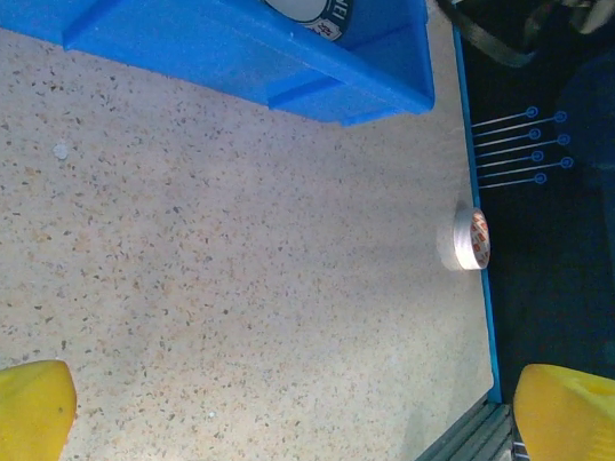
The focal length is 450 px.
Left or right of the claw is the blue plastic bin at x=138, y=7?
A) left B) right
A)

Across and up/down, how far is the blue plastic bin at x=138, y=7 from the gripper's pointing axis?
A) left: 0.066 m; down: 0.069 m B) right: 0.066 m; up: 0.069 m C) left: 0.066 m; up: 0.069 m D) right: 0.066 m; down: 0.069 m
C)

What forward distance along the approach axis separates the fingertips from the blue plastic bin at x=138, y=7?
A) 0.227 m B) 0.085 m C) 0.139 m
C)

